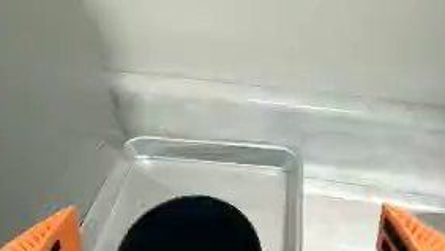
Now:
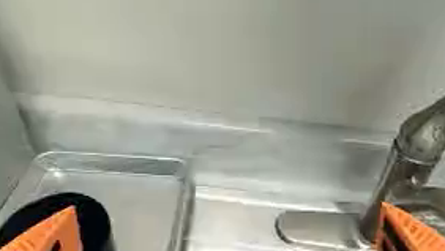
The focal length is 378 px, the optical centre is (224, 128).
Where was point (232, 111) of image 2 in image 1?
[353, 92]
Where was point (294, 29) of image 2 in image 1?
out of view
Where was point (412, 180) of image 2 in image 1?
out of view
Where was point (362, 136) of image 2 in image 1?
out of view
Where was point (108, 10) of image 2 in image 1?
out of view
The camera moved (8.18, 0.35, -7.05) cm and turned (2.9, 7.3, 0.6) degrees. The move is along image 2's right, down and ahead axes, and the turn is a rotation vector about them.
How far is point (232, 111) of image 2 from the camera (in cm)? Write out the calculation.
Same point in image 1: (353, 92)
Lens distortion: small
With the camera's turn undone = (353, 92) rotated by (-2.9, -7.3, -0.6) degrees = (301, 111)
Parallax in x = 301 - 232 = 69 px
Pixels from centre = 301 - 224 = 77 px
Depth = (focal length * move right - pixels from centre * move ahead) / parallax = (378 * 8.18 - 77 * (-7.05)) / 69 = (3092.04 - (-542.85)) / 69 = 3634.89 / 69 = 52.7 cm
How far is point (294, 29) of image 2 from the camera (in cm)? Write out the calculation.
Same point in image 1: out of view, so can't triangulate
Depth: about 44.1 cm
